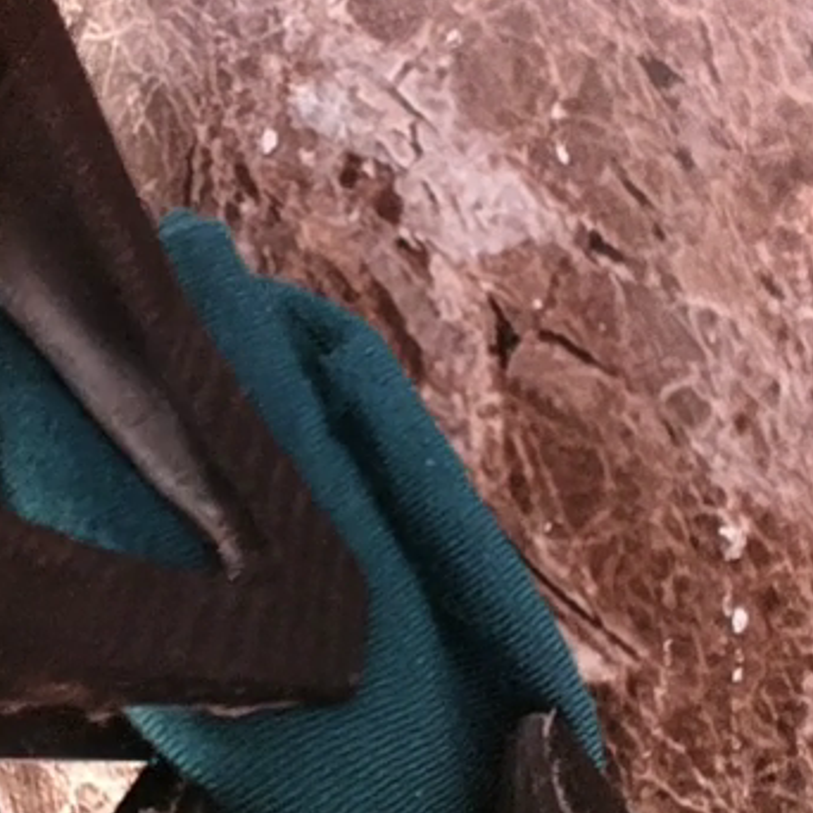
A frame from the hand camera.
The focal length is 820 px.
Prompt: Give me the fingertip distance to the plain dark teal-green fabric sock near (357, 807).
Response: 0.3 inches

